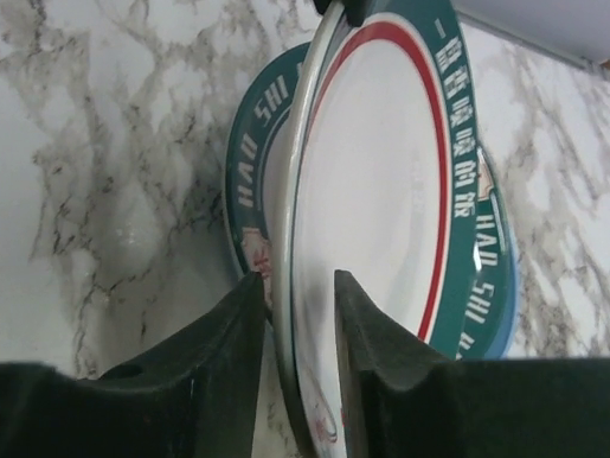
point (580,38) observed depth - 57.2 centimeters
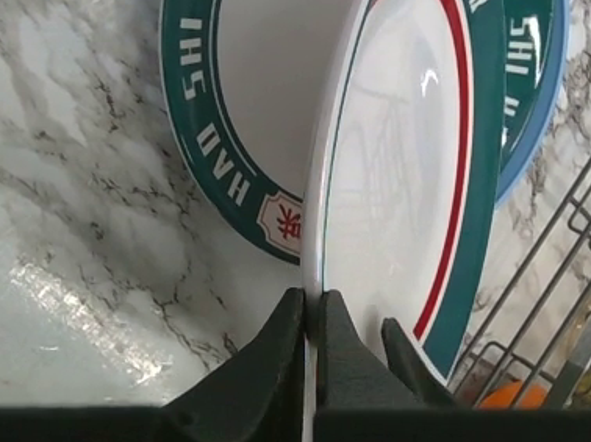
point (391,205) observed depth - 21.5 centimeters
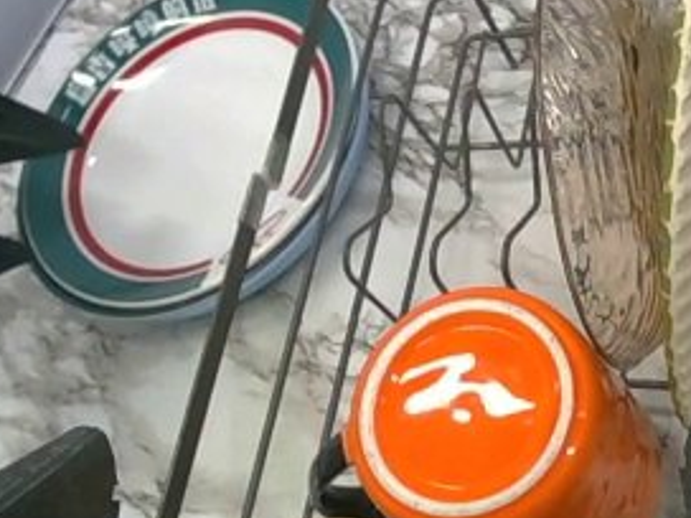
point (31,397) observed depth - 55.6 centimeters
